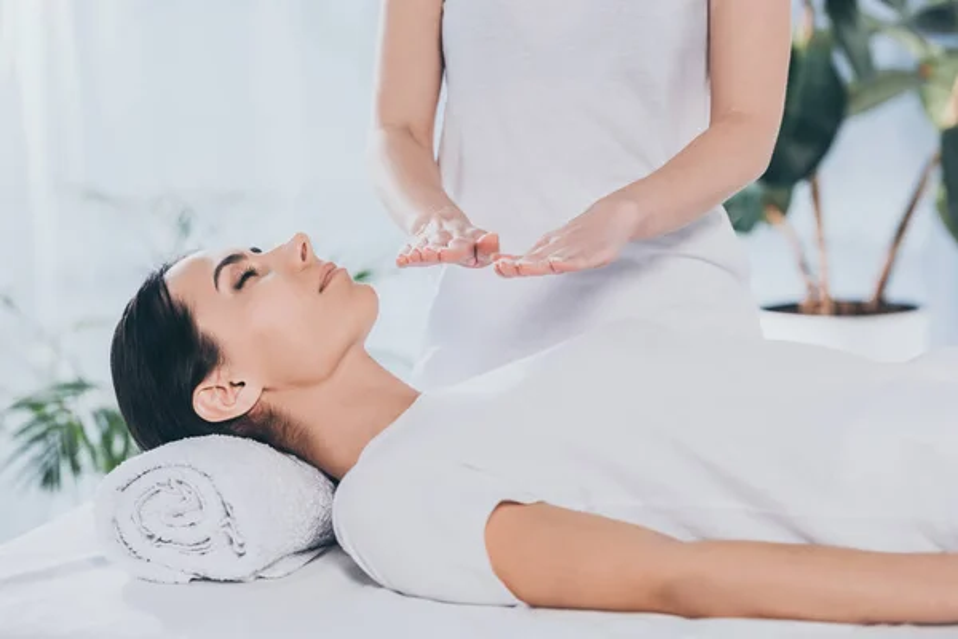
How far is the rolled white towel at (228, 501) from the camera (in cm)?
192.5
